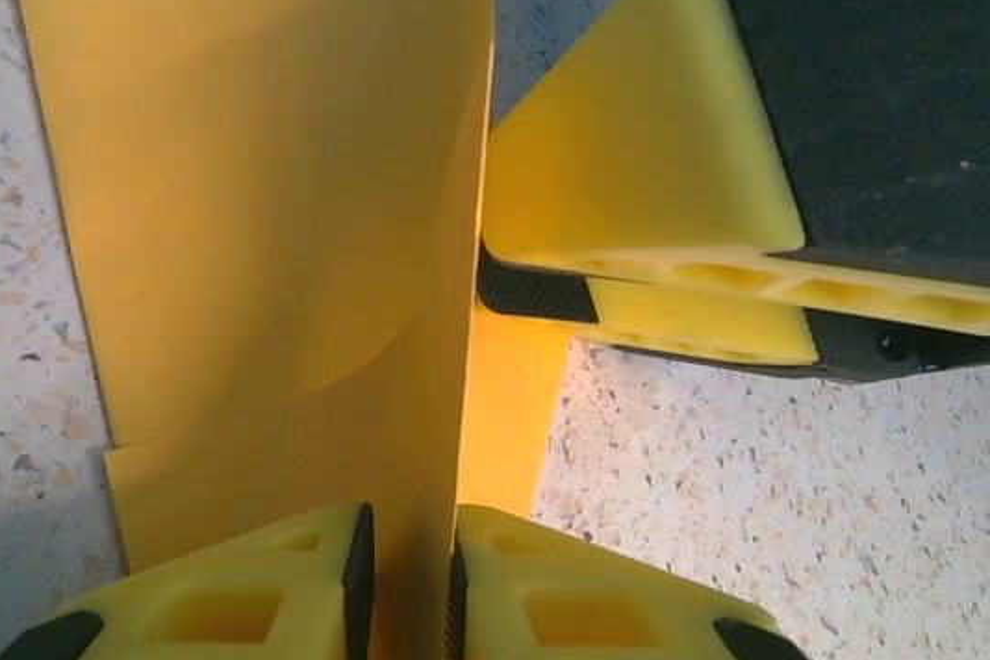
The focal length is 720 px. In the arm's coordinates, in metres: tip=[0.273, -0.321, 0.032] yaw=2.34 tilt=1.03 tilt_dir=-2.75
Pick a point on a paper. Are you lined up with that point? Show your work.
Paper: pixel (267, 89)
Going straight down, the gripper lands at: (406, 540)
Error right in the image ~ -0.020 m
Error up in the image ~ 0.077 m
Image right, in the arm's axes = (cos(yaw), sin(yaw)) = (cos(2.34), sin(2.34)) = (-0.696, 0.718)
Image up, in the arm's axes = (-sin(yaw), cos(yaw)) = (-0.718, -0.696)
Move = error right * image right + error up * image up = -0.020 * (-0.696, 0.718) + 0.077 * (-0.718, -0.696) = (-0.041, -0.068) m
Goal = tip + move = (0.273, -0.321) + (-0.041, -0.068) = (0.232, -0.389) m
Distance to move = sqrt((-0.041)**2 + (-0.068)**2) = 0.079 m
Lined up (within 0.02 m)? 0.079 >= 0.02, so no
